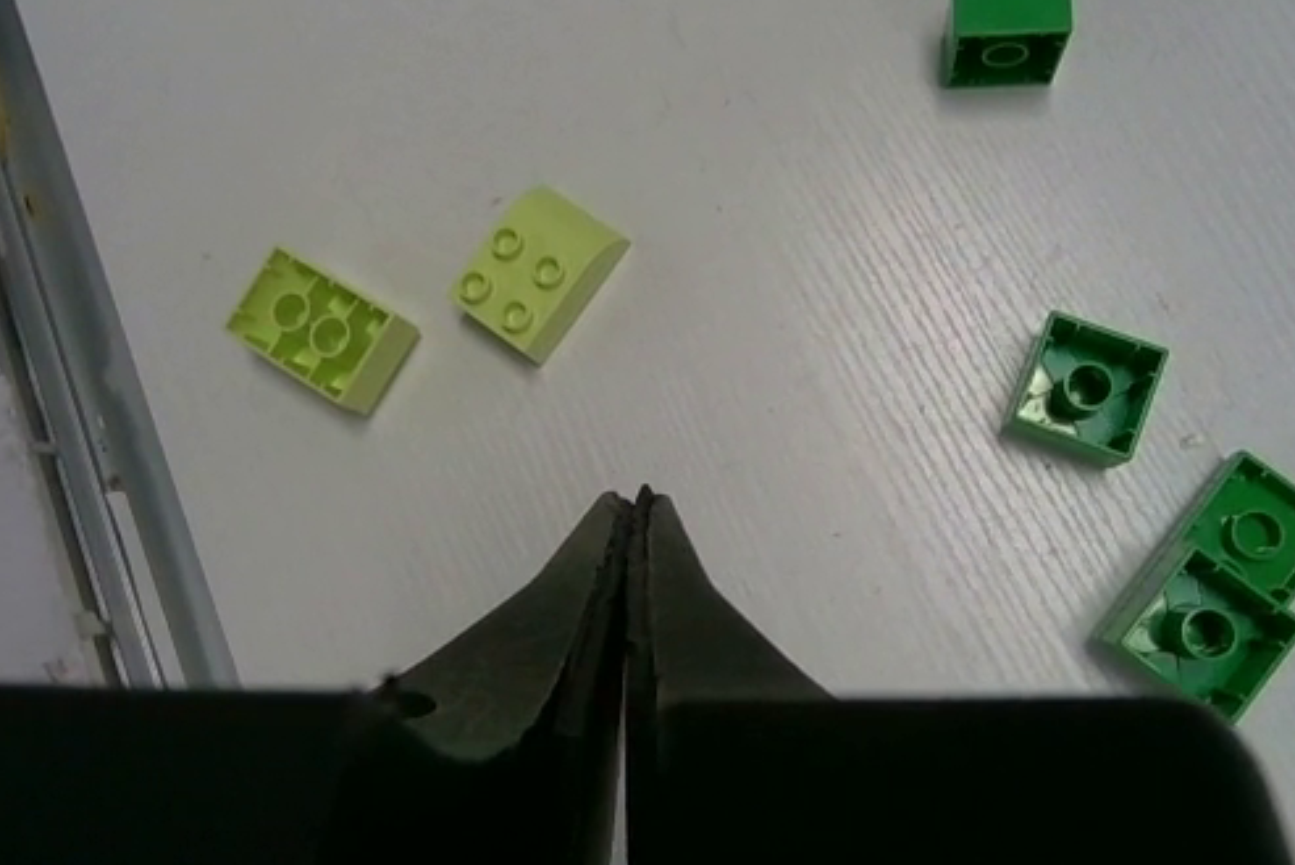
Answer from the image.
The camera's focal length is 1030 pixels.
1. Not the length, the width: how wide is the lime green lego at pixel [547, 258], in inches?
1.4 inches.
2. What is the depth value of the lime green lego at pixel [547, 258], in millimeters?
303 millimeters.
